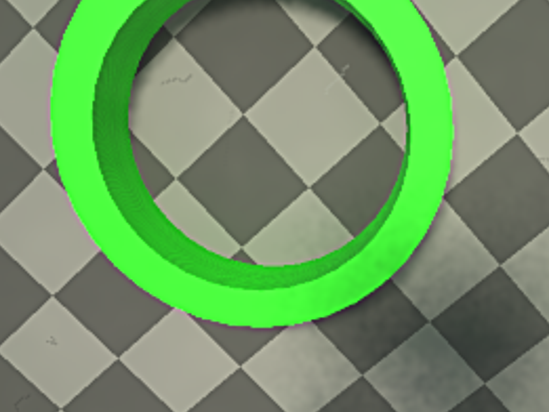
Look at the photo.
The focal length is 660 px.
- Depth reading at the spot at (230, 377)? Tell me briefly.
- Seen from the camera, the spot at (230, 377) lies at a depth of 19.9 cm.
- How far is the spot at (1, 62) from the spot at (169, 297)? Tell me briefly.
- Between the spot at (1, 62) and the spot at (169, 297), the distance is 7.9 cm.
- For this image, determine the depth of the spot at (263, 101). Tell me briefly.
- In camera coordinates, the spot at (263, 101) has a depth of 18.4 cm.
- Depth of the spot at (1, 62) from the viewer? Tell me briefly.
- The estimated depth of the spot at (1, 62) from the camera is 19.3 cm.
